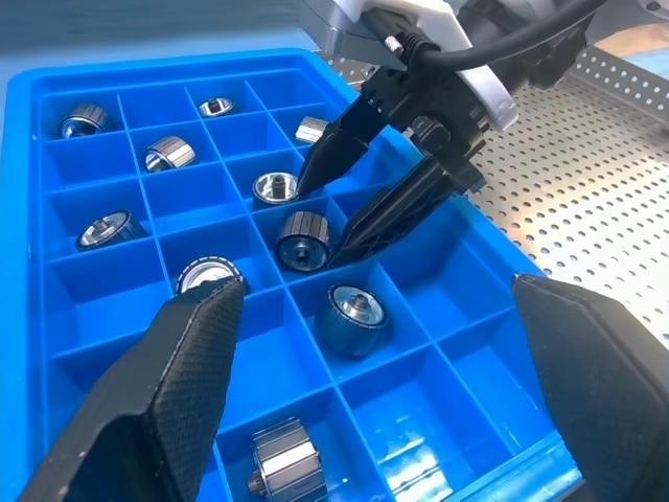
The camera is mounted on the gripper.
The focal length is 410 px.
distance camera the spot at pixel (174, 111)
Report lengths in metres. Answer in JSON. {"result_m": 0.336}
Can you estimate how far the spot at pixel (174, 111) is from the spot at pixel (471, 257) (metres)? Answer in JSON. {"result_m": 0.263}
Tell me the distance from the camera to the spot at pixel (351, 237). Report lengths in metres. Answer in JSON. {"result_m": 0.204}
